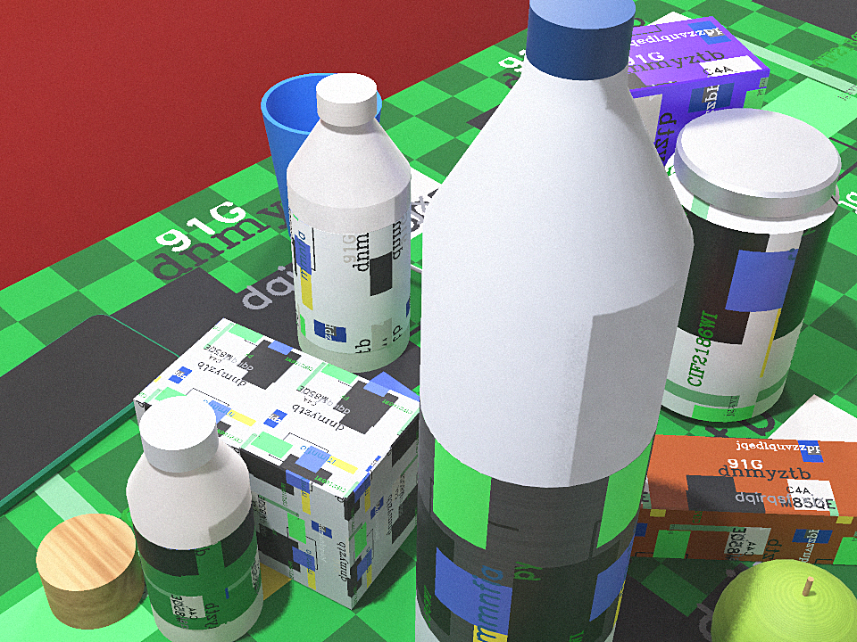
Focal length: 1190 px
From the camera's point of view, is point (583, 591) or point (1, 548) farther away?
point (1, 548)

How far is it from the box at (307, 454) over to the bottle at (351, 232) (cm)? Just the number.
13.7

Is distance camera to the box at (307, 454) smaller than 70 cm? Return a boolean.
true

